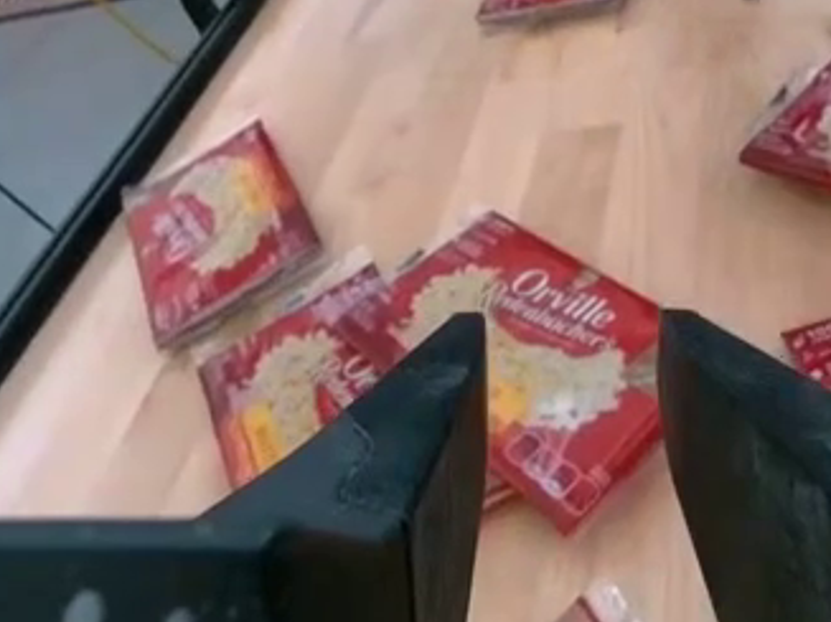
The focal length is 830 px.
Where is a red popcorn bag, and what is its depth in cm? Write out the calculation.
Pixel: (222, 229)
Opposite edges: (140, 274), (296, 189)
Span in pixels = √((296 − 140)² + (274 − 189)²) = 178 px
Real span ≈ 10.3 cm
Distance from the camera = focal length × real span / span in pixels = 830 × 10.3 / 178 = 48.0 cm
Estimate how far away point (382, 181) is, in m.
0.493
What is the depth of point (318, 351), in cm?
39.5
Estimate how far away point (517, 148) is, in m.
0.474
